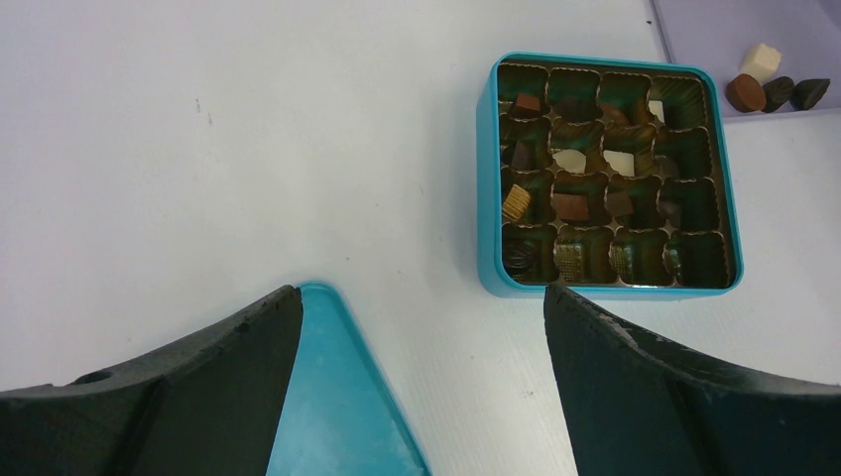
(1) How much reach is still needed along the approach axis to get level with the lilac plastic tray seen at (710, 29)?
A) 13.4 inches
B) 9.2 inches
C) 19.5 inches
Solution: A
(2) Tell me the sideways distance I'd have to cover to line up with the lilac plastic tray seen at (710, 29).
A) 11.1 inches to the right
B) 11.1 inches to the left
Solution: A
